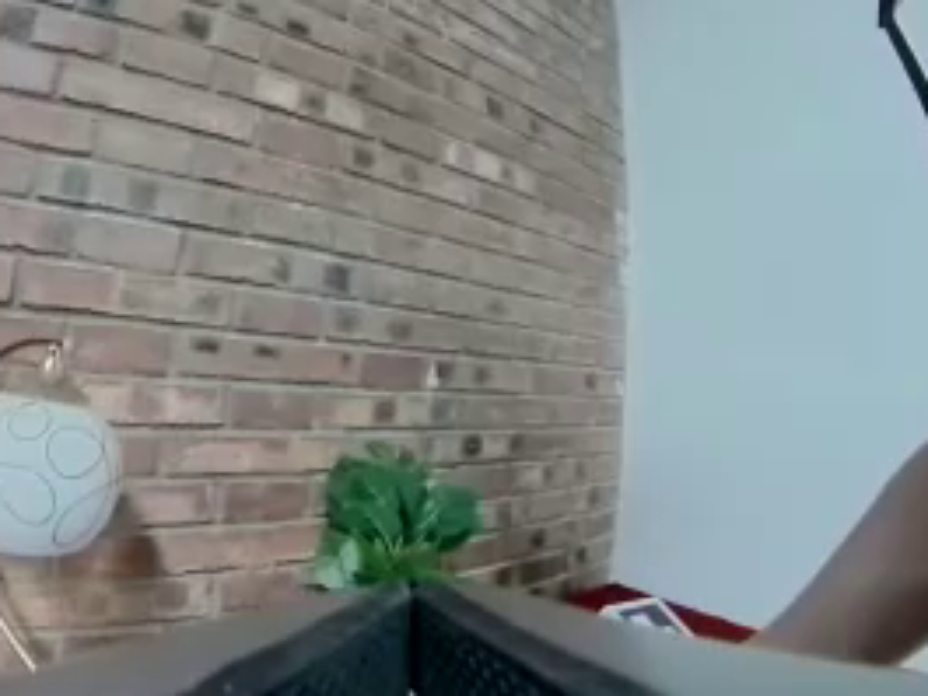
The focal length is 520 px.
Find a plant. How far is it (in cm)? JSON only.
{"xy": [393, 519], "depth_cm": 58.4}
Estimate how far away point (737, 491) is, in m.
0.884
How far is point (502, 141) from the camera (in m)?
0.911
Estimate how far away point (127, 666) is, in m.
0.070
